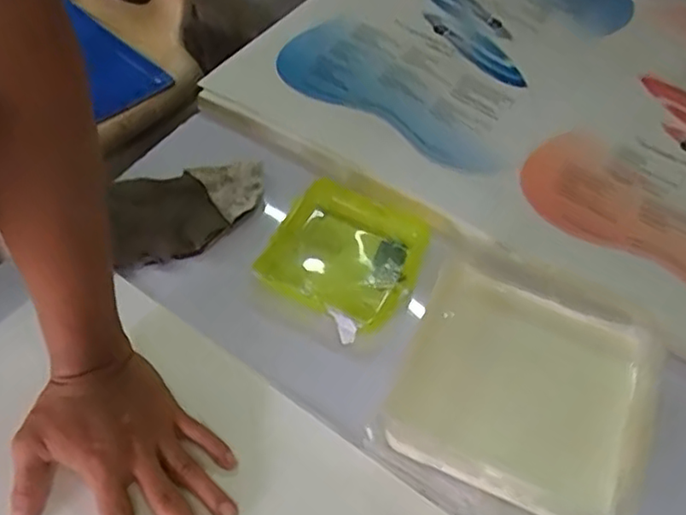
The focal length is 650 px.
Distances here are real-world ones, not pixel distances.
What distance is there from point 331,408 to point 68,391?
0.647 feet

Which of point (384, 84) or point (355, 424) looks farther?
point (384, 84)

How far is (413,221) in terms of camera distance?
2.046 ft

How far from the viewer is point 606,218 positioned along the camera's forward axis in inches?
25.21

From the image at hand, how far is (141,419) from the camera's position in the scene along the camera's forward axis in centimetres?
48.0

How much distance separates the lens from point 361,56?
73.6cm

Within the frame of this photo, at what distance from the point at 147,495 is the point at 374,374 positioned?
0.195 m

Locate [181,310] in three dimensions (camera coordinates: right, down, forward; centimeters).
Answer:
(-14.1, 4.7, 57.0)

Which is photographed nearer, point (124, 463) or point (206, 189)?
point (124, 463)

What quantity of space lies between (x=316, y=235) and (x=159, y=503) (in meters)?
0.269

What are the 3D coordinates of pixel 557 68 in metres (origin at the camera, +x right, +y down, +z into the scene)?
(0.248, -0.218, 0.754)

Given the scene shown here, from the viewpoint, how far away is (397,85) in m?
0.711

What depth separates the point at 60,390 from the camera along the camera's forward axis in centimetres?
47.8

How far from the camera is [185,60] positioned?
1086mm

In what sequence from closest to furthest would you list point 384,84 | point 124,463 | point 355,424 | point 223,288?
point 124,463 → point 355,424 → point 223,288 → point 384,84

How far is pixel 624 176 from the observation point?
660mm

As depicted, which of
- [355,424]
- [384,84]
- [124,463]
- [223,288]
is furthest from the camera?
[384,84]

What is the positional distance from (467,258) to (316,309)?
0.490 feet

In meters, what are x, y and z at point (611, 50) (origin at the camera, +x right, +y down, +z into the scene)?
(0.350, -0.270, 0.852)

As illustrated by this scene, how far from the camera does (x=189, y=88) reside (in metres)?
1.068

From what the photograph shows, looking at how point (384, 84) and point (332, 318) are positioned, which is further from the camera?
point (384, 84)

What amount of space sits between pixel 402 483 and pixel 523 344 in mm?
170

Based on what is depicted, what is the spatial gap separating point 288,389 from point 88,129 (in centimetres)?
25.7
